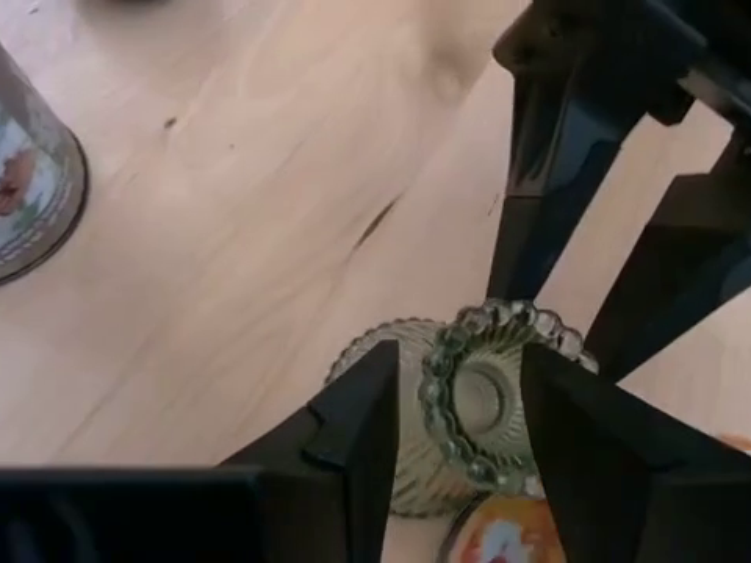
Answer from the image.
distance from fingertips to the can at (2, 154) (metres)	0.13
